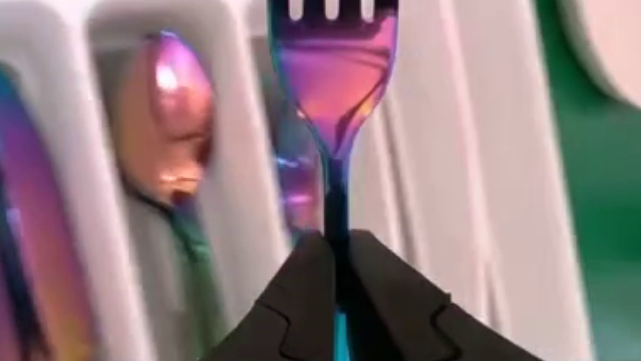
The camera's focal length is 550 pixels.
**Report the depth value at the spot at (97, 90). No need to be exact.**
About 19 centimetres.

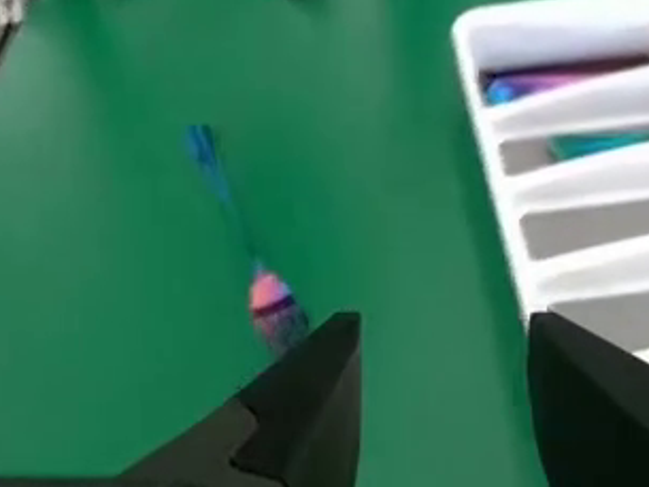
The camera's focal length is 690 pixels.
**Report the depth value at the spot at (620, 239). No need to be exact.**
About 35 centimetres.

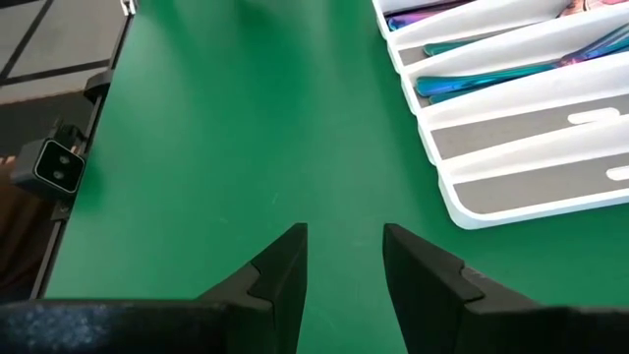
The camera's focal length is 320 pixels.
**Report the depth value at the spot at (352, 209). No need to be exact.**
About 27 centimetres.

